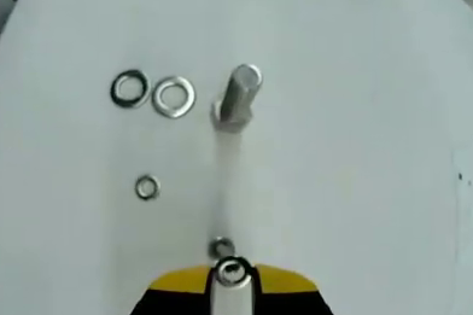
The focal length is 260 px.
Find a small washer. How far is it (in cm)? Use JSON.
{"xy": [171, 82], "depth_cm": 20.5}
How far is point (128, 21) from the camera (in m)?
0.214
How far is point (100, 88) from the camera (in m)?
0.197
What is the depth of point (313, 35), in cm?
23.7
